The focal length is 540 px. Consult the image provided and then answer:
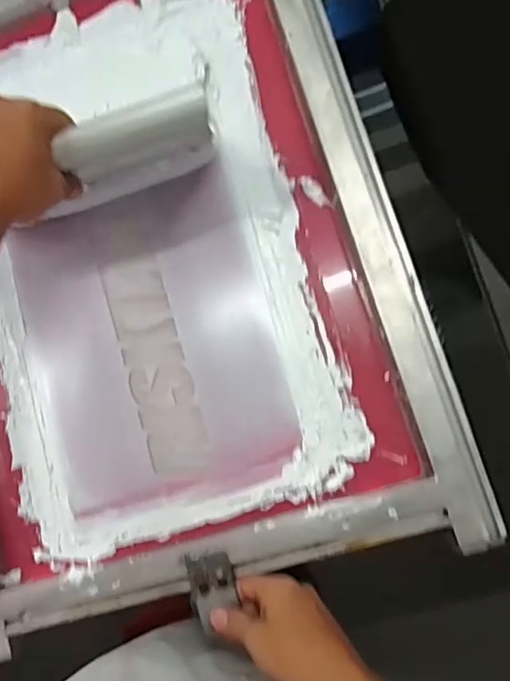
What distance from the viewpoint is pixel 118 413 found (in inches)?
20.09

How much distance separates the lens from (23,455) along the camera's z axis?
49.3cm

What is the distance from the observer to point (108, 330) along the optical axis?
530 millimetres

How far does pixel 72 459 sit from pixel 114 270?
19.3cm

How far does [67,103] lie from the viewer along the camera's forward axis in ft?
1.84

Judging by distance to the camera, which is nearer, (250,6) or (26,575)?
(26,575)

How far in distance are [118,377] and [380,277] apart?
254 mm

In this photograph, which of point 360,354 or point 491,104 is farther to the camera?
point 491,104

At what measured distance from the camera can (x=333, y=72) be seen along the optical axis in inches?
21.73

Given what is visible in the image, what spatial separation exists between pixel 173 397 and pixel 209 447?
60 mm

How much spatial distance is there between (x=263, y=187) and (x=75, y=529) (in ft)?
1.23

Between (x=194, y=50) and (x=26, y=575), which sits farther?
(x=194, y=50)

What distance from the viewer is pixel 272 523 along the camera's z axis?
456 mm

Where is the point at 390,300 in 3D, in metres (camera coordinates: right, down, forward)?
(0.109, -0.026, 0.505)

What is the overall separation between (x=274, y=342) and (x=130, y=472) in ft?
0.61

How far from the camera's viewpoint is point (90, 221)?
0.55 metres

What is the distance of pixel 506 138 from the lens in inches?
22.97

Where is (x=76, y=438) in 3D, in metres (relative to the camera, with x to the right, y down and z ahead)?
(-0.181, 0.100, 0.504)

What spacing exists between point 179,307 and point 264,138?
0.584 feet

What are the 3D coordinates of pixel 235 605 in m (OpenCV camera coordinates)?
(-0.018, 0.233, 0.437)

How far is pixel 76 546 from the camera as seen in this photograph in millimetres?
472
